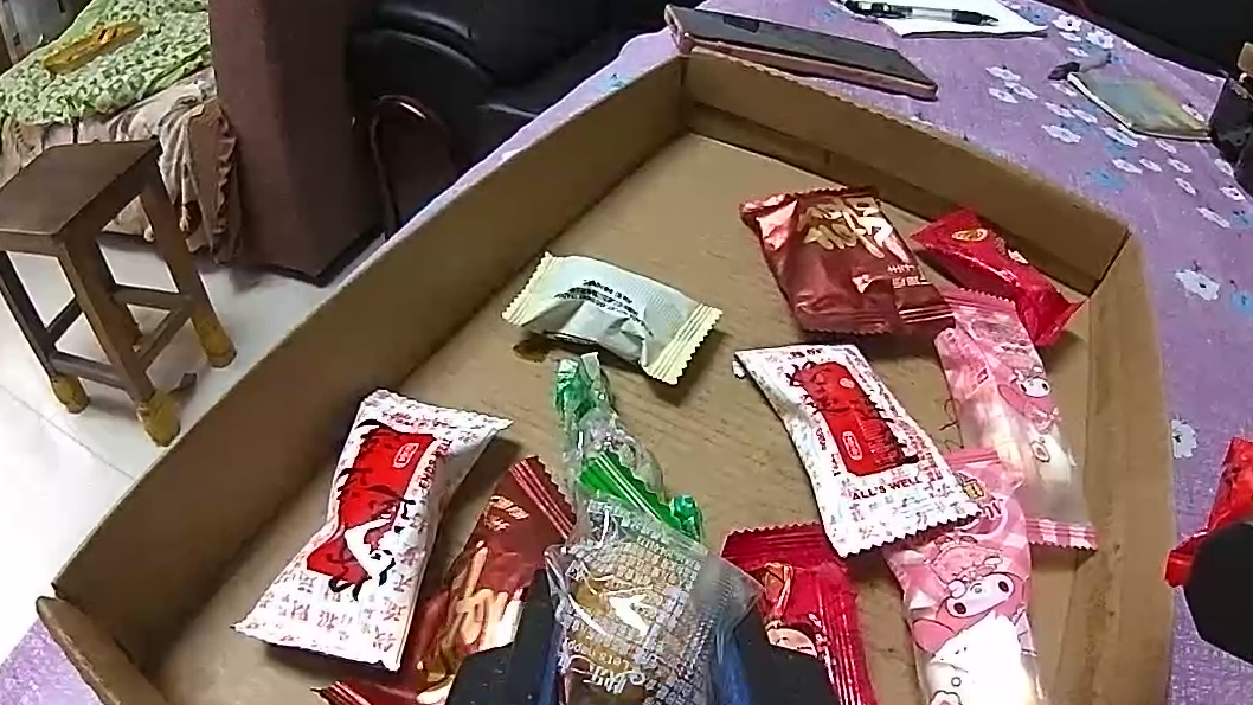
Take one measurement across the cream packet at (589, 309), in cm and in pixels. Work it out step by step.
Physical span ≈ 5.5 cm
Endpoints: (522, 288), (702, 344)
Span in pixels = √((702 − 522)² + (344 − 288)²) = 189 px
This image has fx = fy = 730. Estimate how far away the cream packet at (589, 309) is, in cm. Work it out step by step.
Distance = focal length × physical span / span in pixels = 730 × 5.5 / 189 = 21.2 cm
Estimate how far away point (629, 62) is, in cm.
37.3
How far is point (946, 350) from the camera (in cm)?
21.0
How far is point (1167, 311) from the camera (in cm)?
25.9
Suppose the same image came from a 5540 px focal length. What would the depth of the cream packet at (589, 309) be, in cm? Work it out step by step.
Distance = focal length × physical span / span in pixels = 5540 × 5.5 / 189 = 161.2 cm
